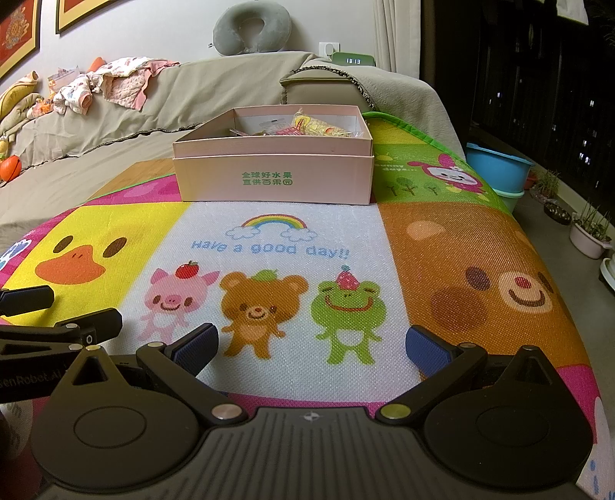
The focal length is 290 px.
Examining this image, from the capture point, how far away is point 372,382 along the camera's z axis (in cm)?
13.0

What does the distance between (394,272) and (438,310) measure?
42 millimetres

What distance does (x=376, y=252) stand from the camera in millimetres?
211

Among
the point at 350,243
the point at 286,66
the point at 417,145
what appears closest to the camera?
the point at 350,243

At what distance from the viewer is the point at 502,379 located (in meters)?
0.063

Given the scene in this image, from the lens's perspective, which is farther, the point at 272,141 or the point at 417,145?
the point at 417,145

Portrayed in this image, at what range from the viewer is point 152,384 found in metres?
0.071

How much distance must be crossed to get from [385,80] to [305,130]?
163 mm

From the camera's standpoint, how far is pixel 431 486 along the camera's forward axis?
0.036 metres

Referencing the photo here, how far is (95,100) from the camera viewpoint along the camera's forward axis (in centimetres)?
87.3

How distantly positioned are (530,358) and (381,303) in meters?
0.105

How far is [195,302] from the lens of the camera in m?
0.171

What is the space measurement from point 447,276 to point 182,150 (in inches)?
10.39

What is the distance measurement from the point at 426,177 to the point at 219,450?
0.359m

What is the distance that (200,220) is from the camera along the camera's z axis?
0.251m

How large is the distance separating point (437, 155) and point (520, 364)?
418 mm

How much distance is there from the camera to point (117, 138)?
966mm

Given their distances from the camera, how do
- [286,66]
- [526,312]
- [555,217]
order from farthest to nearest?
[555,217]
[286,66]
[526,312]

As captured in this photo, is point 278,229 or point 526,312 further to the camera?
point 278,229

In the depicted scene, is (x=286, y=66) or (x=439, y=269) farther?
(x=286, y=66)

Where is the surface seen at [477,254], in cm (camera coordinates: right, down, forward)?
(13.4, -0.9, 20.5)

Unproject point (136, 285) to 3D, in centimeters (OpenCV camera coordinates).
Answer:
(-13.0, 1.4, 18.2)

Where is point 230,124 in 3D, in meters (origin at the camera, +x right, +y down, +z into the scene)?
(-0.124, -0.212, 0.378)
